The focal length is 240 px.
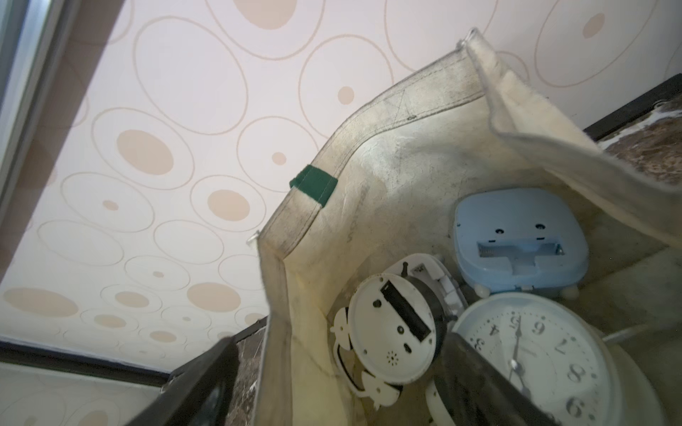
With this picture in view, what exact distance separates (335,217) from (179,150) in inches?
8.19

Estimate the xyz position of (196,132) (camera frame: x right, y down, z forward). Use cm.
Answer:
(-16.6, -8.5, 27.7)

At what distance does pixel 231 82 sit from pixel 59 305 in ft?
1.89

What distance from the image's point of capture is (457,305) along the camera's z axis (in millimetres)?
233

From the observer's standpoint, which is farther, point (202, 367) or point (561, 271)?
point (561, 271)

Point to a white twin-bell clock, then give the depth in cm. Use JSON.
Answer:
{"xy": [391, 331], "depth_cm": 21.8}

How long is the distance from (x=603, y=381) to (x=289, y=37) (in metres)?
0.32

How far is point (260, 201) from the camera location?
0.35 m

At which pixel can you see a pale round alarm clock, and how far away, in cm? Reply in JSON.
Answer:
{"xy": [534, 365], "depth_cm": 16.0}

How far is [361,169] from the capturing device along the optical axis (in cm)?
28.3

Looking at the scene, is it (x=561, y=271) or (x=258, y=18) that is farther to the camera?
(x=258, y=18)

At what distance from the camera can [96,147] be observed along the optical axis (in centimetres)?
27.8

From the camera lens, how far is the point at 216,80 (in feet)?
0.80

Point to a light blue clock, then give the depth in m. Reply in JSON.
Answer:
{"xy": [520, 239], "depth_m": 0.199}

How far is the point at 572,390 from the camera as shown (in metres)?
0.14

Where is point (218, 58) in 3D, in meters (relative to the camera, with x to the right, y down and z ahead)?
(-0.118, -0.138, 0.232)

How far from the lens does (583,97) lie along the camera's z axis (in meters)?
0.28

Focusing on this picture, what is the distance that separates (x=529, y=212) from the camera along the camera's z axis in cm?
20.9

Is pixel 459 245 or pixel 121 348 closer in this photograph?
pixel 459 245

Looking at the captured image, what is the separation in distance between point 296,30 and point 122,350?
816 mm
